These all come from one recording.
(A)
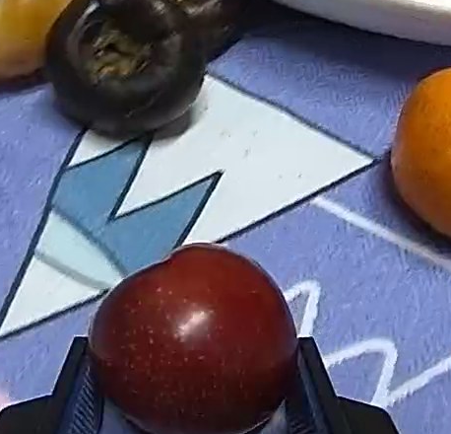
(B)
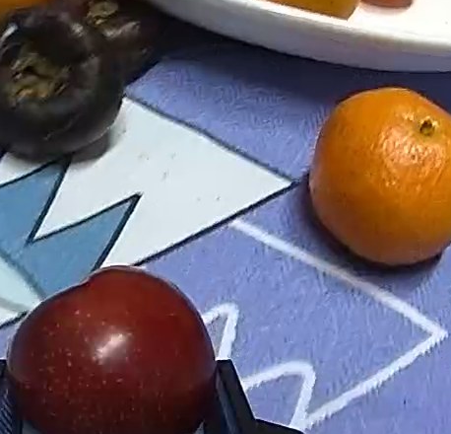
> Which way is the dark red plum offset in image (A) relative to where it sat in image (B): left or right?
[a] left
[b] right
[b] right
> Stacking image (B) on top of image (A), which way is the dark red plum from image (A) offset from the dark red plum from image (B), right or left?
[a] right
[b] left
[a] right
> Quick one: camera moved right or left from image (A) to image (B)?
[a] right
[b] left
[a] right
